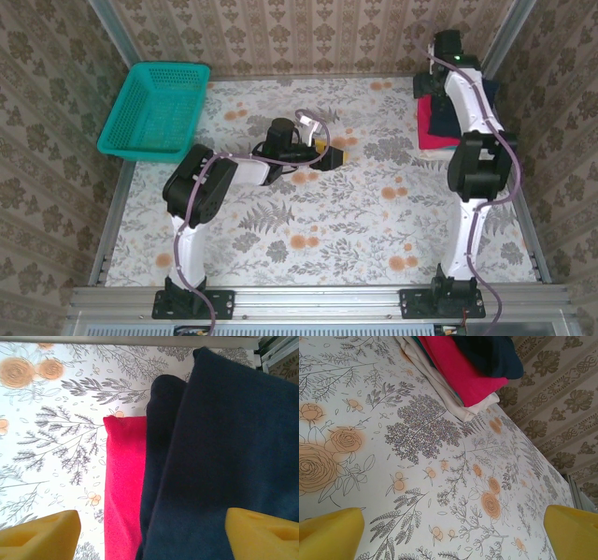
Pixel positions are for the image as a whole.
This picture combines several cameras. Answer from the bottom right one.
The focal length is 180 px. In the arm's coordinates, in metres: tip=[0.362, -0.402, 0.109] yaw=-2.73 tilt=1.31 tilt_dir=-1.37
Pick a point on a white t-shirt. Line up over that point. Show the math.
White t-shirt: pixel (444, 392)
Where the gripper would land: (386, 554)
Error right in the picture ≈ 0.036 m
Error up in the picture ≈ 0.267 m
Picture right, in the arm's axes = (cos(yaw), sin(yaw)) = (cos(-2.73), sin(-2.73)) = (-0.916, -0.400)
Picture up, in the arm's axes = (-sin(yaw), cos(yaw)) = (0.400, -0.916)
Move = error right × picture right + error up × picture up = 0.036 × (-0.916, -0.400) + 0.267 × (0.400, -0.916) = (0.074, -0.259) m
Target = tip + move = (0.362, -0.402) + (0.074, -0.259) = (0.436, -0.661) m
Length of the move = √(0.074² + (-0.259)²) = 0.269 m
Lined up before the move (within 0.02 m)? 0.269 ≥ 0.02, so no
